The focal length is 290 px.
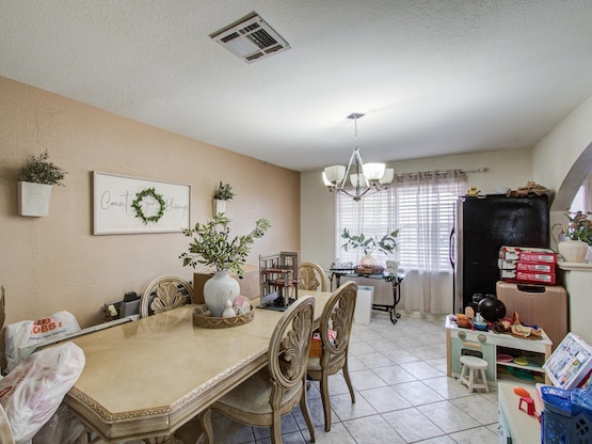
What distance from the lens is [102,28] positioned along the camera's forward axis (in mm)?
1422

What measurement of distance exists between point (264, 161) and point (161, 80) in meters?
2.57

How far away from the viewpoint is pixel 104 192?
2436 millimetres

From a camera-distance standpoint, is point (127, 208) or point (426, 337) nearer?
point (127, 208)

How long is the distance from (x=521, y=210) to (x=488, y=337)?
4.65 ft

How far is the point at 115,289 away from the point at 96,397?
1.67 meters

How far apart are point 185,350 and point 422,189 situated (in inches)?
160

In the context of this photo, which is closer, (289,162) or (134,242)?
(134,242)

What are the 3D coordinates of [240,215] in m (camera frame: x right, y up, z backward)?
(-0.77, 0.10, -4.01)

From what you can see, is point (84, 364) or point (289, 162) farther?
point (289, 162)

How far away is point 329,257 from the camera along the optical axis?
5276 millimetres

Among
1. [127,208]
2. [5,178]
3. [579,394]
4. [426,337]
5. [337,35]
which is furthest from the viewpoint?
[426,337]

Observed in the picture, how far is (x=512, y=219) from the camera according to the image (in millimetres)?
3167

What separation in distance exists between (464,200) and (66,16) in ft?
11.8

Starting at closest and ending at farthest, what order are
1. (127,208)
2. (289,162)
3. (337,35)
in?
(337,35), (127,208), (289,162)

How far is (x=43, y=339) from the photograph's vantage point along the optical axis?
74.2 inches

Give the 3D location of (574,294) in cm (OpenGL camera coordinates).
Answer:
(235, -61, -261)

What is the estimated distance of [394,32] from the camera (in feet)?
5.02

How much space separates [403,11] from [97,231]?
2601mm

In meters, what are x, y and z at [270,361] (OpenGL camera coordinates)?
(-0.13, -0.69, -1.46)

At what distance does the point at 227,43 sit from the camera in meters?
1.56

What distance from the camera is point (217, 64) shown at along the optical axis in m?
1.78

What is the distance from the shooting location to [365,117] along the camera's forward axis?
9.00 feet
